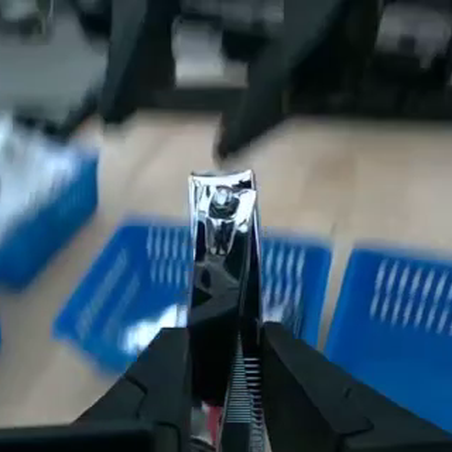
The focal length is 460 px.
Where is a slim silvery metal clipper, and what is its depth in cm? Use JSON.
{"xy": [225, 305], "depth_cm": 9.4}
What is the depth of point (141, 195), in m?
0.464
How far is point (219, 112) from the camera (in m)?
0.554
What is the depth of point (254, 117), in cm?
16.3
